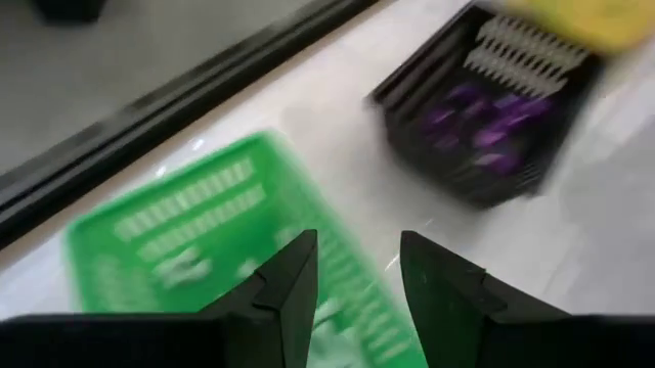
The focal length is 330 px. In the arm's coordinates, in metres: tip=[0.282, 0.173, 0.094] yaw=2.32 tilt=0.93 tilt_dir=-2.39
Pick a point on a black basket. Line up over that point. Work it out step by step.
Black basket: at (440, 65)
Going straight down, the gripper lands at: (351, 300)
Offset right in the image ≈ 0.079 m
Offset up in the image ≈ 0.185 m
Image right, in the arm's axes = (cos(yaw), sin(yaw)) = (cos(2.32), sin(2.32)) = (-0.681, 0.732)
Image up, in the arm's axes = (-sin(yaw), cos(yaw)) = (-0.732, -0.681)
Move = offset right × image right + offset up × image up = 0.079 × (-0.681, 0.732) + 0.185 × (-0.732, -0.681) = (-0.189, -0.068) m
Target = tip + move = (0.282, 0.173) + (-0.189, -0.068) = (0.093, 0.105) m
Distance to move = √((-0.189)² + (-0.068)²) = 0.201 m
Lined up already (within 0.02 m)? 0.201 ≥ 0.02, so no
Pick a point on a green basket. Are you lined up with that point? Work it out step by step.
Green basket: at (210, 220)
Going straight down, the gripper lands at: (351, 300)
Offset right in the image ≈ -0.084 m
Offset up in the image ≈ 0.051 m
Image right, in the arm's axes = (cos(yaw), sin(yaw)) = (cos(2.32), sin(2.32)) = (-0.681, 0.732)
Image up, in the arm's axes = (-sin(yaw), cos(yaw)) = (-0.732, -0.681)
Move = offset right × image right + offset up × image up = -0.084 × (-0.681, 0.732) + 0.051 × (-0.732, -0.681) = (0.020, -0.096) m
Target = tip + move = (0.282, 0.173) + (0.020, -0.096) = (0.302, 0.077) m
Distance to move = √(0.020² + (-0.096)²) = 0.098 m
Lined up (within 0.02 m)? 0.098 ≥ 0.02, so no
